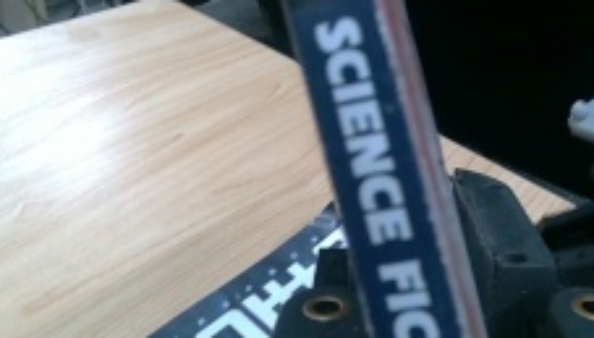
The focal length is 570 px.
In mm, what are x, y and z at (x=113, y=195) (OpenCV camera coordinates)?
(-102, 15, 339)

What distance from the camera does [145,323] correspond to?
0.273m

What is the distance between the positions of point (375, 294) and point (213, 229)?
0.916 feet

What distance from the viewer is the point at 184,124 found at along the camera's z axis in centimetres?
40.0

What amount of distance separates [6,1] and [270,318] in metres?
1.599

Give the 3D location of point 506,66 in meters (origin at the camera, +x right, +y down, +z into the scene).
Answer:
(0.376, -0.183, 0.982)

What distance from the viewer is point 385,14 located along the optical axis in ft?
0.157

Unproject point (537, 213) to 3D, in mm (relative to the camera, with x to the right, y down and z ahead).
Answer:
(160, 29, 359)

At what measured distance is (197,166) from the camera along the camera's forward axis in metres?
0.365

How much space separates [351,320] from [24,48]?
0.451 m

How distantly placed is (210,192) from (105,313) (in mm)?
97

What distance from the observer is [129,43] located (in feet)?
1.575

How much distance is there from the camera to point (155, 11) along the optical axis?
527 millimetres

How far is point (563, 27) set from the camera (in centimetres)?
87.5

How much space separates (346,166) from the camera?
0.164 feet

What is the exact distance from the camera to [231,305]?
9.95 inches

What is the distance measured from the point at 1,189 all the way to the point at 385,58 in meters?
0.334
